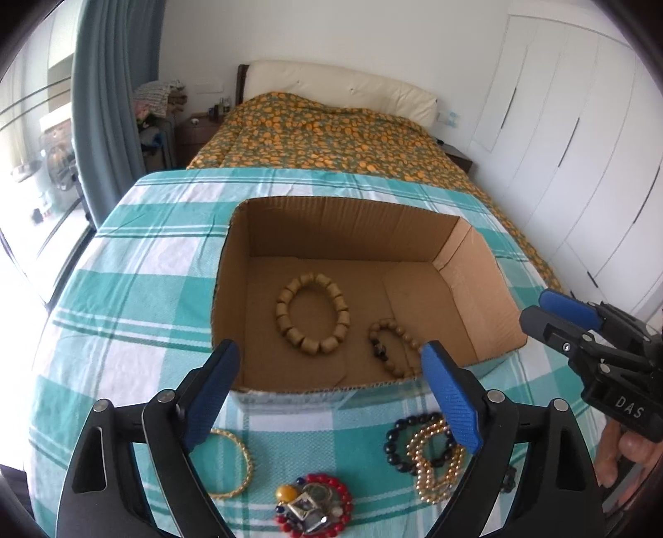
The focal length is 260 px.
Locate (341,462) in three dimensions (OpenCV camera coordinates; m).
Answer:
(0.011, 0.166, 0.182)

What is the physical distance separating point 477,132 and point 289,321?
2.930 metres

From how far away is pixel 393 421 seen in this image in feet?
0.701

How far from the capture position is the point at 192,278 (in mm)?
288

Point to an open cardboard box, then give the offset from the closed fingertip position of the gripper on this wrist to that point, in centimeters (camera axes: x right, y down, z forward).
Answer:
(356,231), offset (3.4, -8.8, 18.3)

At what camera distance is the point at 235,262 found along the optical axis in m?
0.244

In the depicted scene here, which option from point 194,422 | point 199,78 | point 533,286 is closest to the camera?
point 194,422

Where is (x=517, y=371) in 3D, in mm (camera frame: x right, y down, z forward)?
(261, 135, 264)

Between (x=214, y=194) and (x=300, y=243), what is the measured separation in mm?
231

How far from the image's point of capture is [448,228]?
1.073 feet

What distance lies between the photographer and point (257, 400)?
0.518ft

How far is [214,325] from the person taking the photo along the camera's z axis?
16.4 centimetres

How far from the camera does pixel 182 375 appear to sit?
20.7cm

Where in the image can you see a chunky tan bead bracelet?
(313, 318)

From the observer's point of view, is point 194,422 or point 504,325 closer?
point 194,422

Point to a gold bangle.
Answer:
(232, 463)

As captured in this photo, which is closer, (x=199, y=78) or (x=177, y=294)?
(x=177, y=294)

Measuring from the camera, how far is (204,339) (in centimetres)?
24.0

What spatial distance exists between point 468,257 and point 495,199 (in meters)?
2.317

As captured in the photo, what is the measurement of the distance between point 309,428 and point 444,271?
0.284 metres
